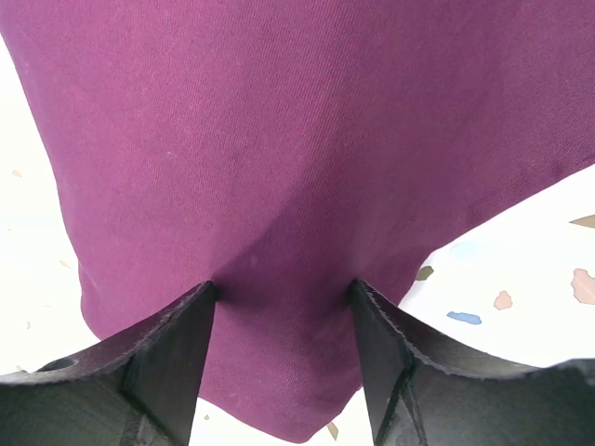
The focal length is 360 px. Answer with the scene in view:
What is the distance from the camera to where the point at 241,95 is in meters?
0.109

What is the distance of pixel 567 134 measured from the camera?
0.136 meters

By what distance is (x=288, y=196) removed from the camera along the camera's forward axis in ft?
0.384

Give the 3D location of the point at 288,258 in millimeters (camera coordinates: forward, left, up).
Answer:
(126, 5, -11)

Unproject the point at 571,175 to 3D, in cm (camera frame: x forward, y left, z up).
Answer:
(14.3, -10.7, 2.0)

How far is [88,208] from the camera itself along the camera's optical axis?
0.516 feet

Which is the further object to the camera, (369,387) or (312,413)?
(312,413)

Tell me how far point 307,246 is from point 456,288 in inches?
3.70

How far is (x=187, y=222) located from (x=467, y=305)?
13.8cm

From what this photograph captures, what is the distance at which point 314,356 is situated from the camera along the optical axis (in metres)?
0.143

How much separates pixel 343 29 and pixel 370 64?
0.013 meters

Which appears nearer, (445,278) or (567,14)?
(567,14)

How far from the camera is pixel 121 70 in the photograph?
121 mm

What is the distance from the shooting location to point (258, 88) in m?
0.107

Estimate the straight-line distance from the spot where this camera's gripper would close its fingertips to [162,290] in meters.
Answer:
0.055

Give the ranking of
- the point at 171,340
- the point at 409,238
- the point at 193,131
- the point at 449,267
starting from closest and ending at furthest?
1. the point at 171,340
2. the point at 193,131
3. the point at 409,238
4. the point at 449,267

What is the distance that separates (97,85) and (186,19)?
0.046 metres

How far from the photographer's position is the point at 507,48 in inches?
4.90

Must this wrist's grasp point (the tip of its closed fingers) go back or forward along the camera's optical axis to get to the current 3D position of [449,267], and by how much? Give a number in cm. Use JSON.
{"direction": "forward", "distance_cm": 2.6}

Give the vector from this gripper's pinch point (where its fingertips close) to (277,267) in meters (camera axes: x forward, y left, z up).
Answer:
(-0.020, 0.001, 0.010)

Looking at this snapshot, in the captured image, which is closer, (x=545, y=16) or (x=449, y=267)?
(x=545, y=16)

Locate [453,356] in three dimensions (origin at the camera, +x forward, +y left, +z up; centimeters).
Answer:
(7.5, -3.1, -2.7)

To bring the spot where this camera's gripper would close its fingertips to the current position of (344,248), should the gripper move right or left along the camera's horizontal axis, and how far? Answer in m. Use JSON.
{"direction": "right", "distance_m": 0.023}

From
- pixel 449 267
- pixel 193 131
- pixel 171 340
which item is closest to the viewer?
pixel 171 340

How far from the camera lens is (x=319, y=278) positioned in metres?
0.130

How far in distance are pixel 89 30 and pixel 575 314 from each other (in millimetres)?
226

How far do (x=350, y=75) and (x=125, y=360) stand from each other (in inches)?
3.61
